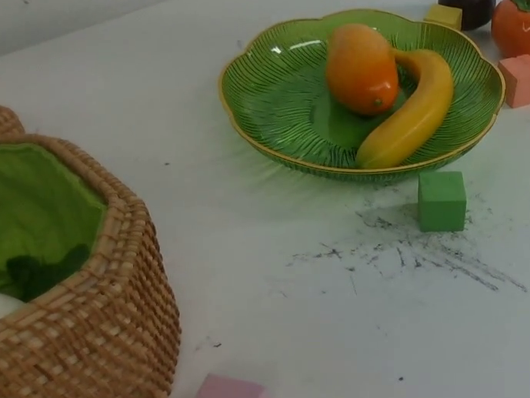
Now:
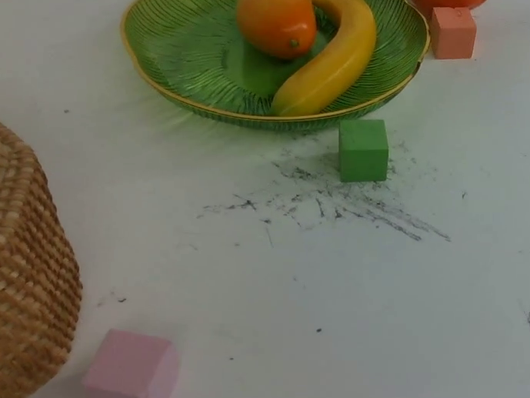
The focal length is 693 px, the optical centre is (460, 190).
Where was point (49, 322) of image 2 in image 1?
[154, 366]
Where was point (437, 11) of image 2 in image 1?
[511, 63]
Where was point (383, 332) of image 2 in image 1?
[462, 382]
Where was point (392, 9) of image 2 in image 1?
[468, 64]
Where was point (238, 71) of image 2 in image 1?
[325, 126]
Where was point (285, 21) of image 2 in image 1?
[370, 80]
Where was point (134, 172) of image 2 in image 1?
[228, 222]
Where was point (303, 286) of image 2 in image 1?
[385, 334]
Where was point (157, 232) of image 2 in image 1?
[249, 280]
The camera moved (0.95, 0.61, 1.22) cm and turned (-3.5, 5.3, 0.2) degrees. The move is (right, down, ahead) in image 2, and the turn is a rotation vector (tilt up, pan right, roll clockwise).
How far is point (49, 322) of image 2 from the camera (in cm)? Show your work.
Same point in image 1: (154, 366)
Lens distortion: small
Corrected for the turn = (154, 366) rotated by (3.5, -5.3, -0.2) degrees = (79, 330)
Shift in x = 79 - 49 = 30 px
Pixels from centre = 79 - 460 = -381 px
Depth = (focal length * move right - pixels from centre * move ahead) / shift = (693 * 0.95 - (-381) * 1.22) / 30 = (658.35 - (-464.82)) / 30 = 1123.17 / 30 = 37.4 cm
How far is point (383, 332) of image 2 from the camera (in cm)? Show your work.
Same point in image 1: (462, 382)
Lens distortion: small
Corrected for the turn = (462, 382) rotated by (3.5, -5.3, -0.2) degrees = (399, 338)
Shift in x = 399 - 383 = 16 px
Pixels from centre = 399 - 460 = -61 px
Depth = (focal length * move right - pixels from centre * move ahead) / shift = (693 * 0.95 - (-61) * 1.22) / 16 = (658.35 - (-74.42)) / 16 = 732.77 / 16 = 45.8 cm
